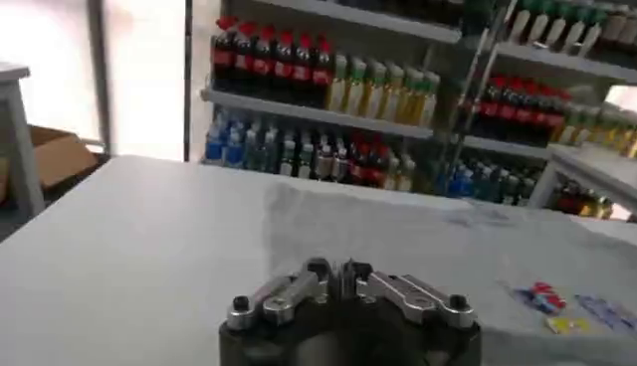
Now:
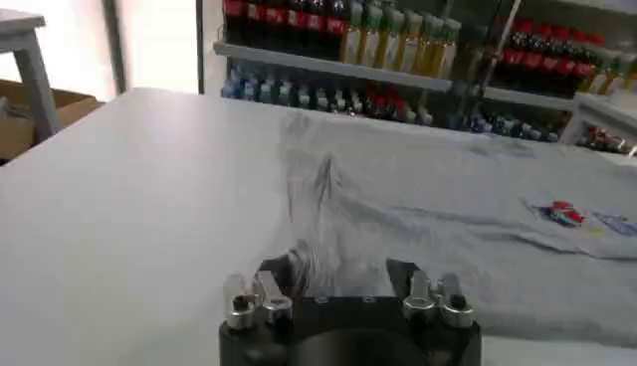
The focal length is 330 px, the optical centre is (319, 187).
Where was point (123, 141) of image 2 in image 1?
[103, 226]
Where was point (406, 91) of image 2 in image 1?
[389, 135]
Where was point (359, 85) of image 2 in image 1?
[344, 129]
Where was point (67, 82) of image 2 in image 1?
[48, 120]
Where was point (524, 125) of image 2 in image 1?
[502, 171]
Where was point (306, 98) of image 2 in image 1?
[291, 144]
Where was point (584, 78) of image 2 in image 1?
[555, 128]
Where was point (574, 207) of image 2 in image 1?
[555, 290]
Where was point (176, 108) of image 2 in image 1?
[160, 181]
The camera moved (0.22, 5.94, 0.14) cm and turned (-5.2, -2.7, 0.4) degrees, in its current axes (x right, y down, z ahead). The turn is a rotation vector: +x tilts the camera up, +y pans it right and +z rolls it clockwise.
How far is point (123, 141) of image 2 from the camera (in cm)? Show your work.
Same point in image 1: (103, 226)
Lens distortion: small
Without the rotation = (103, 226) rotated by (5.2, 2.7, -0.4) degrees = (126, 197)
Shift in y = 197 - 141 = 56 px
Pixels from centre = 197 - 187 = 10 px
Depth = (focal length * move down - pixels from centre * move ahead) / shift = (330 * 5.94 - 10 * 0.14) / 56 = (1960.2 - 1.4) / 56 = 1958.8 / 56 = 35.0 cm
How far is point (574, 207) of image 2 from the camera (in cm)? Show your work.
Same point in image 1: (555, 290)
Lens distortion: small
Without the rotation = (555, 290) rotated by (5.2, 2.7, -0.4) degrees = (574, 259)
Shift in y = 259 - 207 = 52 px
Pixels from centre = 259 - 187 = 72 px
Depth = (focal length * move down - pixels from centre * move ahead) / shift = (330 * 5.94 - 72 * 0.14) / 52 = (1960.2 - 10.08) / 52 = 1950.12 / 52 = 37.5 cm
